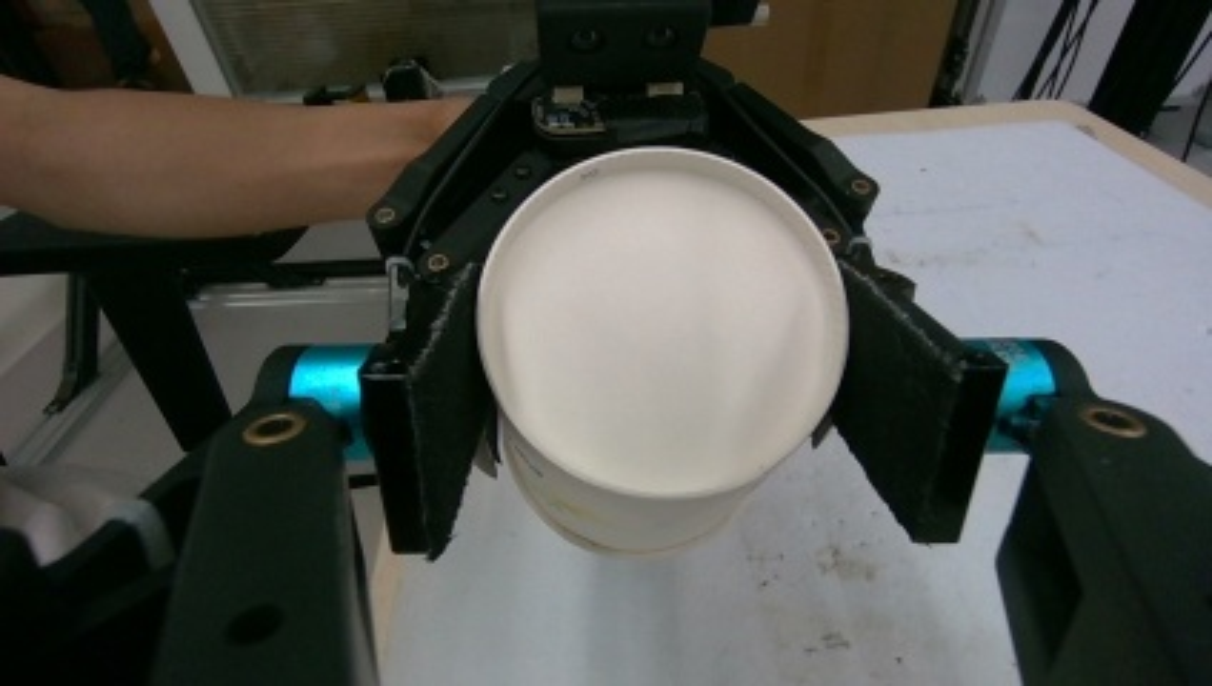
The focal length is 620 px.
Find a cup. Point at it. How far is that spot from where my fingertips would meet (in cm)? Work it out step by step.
Where the fingertips would meet: pixel (654, 378), depth ~ 11.2 cm
Cup: pixel (658, 330), depth ~ 9.6 cm
Forward = object depth - fingertip depth = 9.6 - 11.2 = -1.6 cm
Right of the fingertips ~ -0.1 cm
Down from the fingertips ~ -0.8 cm
Straight-line distance = sqrt(forward**2 + right**2 + down**2) = sqrt((-1.6)**2 + (-0.1)**2 + (-0.8)**2) = 1.8 cm
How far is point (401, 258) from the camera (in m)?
0.16
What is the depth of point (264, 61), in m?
2.77
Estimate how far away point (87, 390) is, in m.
1.34
